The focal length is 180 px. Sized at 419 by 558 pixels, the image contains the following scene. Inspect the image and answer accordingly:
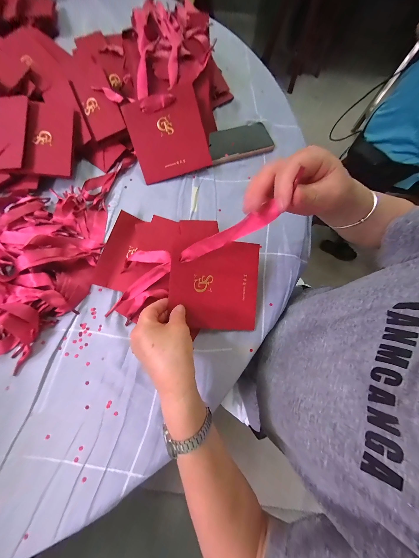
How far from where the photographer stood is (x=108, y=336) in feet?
0.940

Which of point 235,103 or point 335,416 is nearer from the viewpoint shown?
point 335,416

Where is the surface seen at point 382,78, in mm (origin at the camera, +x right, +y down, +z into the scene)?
(1582, -1838, 1642)

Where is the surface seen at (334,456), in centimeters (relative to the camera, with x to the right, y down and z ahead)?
(11.5, 16.3, 16.5)

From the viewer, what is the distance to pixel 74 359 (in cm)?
27.7

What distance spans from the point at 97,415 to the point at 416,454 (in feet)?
1.132

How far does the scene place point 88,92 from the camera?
358 mm

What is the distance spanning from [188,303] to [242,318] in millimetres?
91

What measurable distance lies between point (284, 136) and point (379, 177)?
2.012 ft

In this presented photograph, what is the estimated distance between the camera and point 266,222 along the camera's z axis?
0.190 m

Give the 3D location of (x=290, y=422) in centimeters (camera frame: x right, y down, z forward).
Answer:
(9.5, 16.7, 20.9)

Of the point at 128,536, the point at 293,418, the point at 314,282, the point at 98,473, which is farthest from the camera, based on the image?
the point at 314,282

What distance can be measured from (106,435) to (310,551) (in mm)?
251

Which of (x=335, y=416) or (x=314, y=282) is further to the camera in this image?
(x=314, y=282)

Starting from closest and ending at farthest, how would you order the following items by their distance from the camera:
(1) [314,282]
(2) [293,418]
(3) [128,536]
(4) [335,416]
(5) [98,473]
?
(4) [335,416] < (2) [293,418] < (5) [98,473] < (3) [128,536] < (1) [314,282]

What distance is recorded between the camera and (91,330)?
29.2 centimetres

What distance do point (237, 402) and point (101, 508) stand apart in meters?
0.284

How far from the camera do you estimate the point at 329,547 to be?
0.149m

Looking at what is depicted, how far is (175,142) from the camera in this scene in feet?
1.162

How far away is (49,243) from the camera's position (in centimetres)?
29.5

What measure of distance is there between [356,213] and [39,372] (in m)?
0.526

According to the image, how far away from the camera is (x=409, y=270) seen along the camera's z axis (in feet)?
0.697

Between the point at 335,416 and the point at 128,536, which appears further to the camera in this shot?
the point at 128,536
